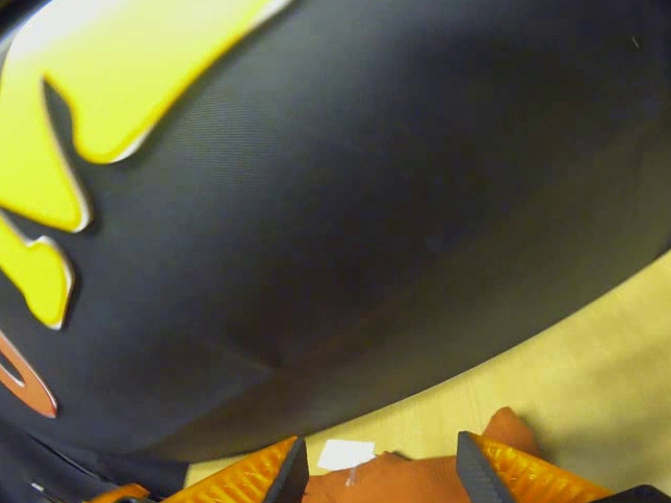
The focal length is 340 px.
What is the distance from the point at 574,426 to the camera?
18.1cm

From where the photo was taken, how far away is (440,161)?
0.161m

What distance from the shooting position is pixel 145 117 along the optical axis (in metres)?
0.137

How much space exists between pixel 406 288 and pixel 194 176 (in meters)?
0.153

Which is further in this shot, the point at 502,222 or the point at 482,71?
the point at 502,222

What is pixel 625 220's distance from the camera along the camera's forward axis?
0.186 m

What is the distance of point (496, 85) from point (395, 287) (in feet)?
0.502

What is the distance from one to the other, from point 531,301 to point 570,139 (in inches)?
6.18

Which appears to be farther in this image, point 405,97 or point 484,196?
point 484,196

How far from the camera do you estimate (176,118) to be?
0.140 metres

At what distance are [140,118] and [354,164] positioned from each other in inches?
4.54

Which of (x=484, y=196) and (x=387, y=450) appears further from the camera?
(x=387, y=450)

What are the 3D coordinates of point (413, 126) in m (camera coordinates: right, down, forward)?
(0.035, -0.070, 0.150)

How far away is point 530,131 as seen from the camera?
149mm

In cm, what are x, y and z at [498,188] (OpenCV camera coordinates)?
(9.1, -4.4, 17.2)

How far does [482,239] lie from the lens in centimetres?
19.4

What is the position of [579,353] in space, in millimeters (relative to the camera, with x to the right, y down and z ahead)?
(221, 98, 230)

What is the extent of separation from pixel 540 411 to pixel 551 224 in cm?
18.3

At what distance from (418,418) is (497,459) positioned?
24.6 centimetres

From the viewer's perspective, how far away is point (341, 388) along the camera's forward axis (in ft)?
0.984

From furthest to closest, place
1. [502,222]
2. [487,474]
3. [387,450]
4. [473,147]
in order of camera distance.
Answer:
[387,450], [502,222], [473,147], [487,474]

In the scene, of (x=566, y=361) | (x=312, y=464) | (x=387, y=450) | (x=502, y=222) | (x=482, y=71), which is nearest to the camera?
(x=482, y=71)

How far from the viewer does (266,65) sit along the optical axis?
5.11 inches
